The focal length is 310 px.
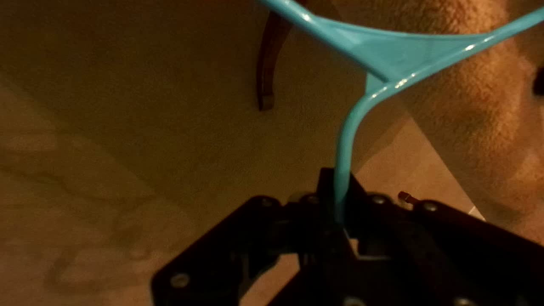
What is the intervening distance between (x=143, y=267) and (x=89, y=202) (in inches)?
10.51

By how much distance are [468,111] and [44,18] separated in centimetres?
80.5

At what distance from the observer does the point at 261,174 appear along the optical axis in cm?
100.2

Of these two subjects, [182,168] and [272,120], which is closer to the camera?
[182,168]

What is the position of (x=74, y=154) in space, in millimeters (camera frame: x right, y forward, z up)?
(-487, 762, 0)

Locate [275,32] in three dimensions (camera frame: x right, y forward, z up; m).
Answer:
(0.002, 0.732, 0.286)

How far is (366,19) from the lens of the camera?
17.7 cm

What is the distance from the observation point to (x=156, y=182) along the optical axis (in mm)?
871

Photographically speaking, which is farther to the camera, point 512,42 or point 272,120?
point 272,120

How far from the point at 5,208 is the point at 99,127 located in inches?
11.28

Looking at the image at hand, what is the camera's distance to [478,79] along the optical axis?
0.169 meters

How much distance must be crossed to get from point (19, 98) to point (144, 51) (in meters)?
0.282

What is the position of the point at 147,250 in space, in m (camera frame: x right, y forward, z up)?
(-0.377, 0.927, -0.286)

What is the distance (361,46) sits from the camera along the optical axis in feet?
0.417

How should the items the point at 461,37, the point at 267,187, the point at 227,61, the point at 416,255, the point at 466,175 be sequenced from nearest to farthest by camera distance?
the point at 416,255 < the point at 461,37 < the point at 466,175 < the point at 227,61 < the point at 267,187

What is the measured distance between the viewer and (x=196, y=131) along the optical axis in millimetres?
869

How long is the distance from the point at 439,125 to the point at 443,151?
0.106 feet

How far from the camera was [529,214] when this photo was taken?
0.778 feet

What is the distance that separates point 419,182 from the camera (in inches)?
52.77

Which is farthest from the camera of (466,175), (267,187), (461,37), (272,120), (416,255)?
(267,187)

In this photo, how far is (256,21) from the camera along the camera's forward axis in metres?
0.840

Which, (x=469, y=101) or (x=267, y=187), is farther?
(x=267, y=187)

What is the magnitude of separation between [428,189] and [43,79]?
1.414m
